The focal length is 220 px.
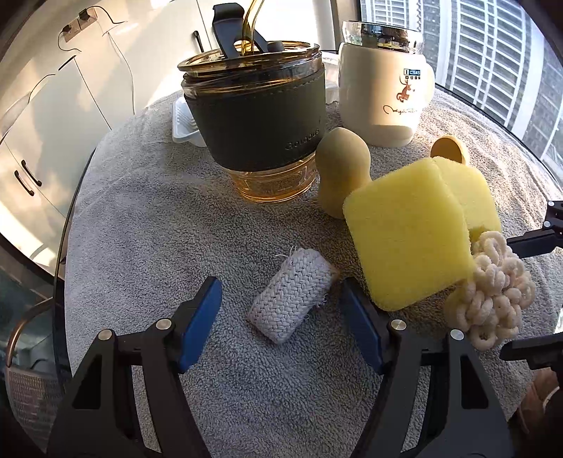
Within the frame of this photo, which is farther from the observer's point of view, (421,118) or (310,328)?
(421,118)

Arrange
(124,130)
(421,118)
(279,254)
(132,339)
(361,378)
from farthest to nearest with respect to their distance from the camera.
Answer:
(124,130)
(421,118)
(279,254)
(361,378)
(132,339)

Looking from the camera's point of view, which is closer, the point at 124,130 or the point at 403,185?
the point at 403,185

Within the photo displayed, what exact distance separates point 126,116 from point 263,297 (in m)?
0.683

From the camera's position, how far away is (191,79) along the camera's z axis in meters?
0.087

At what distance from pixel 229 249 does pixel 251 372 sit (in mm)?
82

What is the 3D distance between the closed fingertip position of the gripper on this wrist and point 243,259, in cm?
2.8

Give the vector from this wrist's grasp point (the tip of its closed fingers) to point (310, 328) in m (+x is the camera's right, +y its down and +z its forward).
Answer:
(0.017, 0.022, -0.022)

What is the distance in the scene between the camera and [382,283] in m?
0.089

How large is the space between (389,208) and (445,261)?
0.124 feet

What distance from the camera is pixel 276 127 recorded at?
4.10 inches

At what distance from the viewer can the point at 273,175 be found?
0.133m

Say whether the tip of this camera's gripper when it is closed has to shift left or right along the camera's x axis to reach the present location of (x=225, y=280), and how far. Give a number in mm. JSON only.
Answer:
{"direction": "left", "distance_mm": 35}

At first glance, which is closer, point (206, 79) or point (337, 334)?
point (206, 79)

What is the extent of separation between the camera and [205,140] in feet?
0.407

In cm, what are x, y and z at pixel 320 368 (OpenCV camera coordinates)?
(2.1, 7.6, 9.5)

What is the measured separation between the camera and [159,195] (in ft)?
0.640

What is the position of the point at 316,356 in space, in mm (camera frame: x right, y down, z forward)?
(20, 70, 99)

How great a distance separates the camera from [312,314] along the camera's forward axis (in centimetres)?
11.3

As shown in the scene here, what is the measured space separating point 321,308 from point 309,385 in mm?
45

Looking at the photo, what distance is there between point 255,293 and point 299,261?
0.120 feet

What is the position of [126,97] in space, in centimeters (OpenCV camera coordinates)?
(-44.3, -36.9, 43.2)

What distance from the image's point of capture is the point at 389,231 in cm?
9.3

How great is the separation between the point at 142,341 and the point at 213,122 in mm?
108

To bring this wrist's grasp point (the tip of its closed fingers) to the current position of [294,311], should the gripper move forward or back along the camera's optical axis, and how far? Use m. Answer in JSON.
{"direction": "back", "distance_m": 0.030}

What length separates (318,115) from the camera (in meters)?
0.116

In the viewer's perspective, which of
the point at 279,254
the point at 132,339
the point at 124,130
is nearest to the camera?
the point at 132,339
